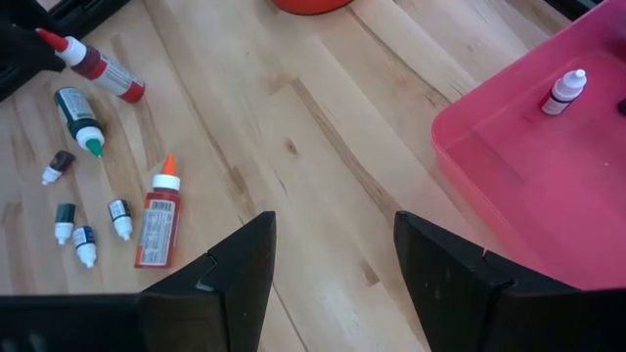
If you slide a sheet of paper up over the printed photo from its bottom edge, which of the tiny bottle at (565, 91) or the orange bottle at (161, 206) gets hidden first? the orange bottle
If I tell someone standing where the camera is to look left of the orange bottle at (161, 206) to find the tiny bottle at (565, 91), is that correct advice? no
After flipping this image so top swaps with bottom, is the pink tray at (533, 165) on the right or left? right
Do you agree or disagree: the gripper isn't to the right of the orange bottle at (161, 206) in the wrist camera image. disagree
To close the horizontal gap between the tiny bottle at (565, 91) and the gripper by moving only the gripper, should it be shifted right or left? right
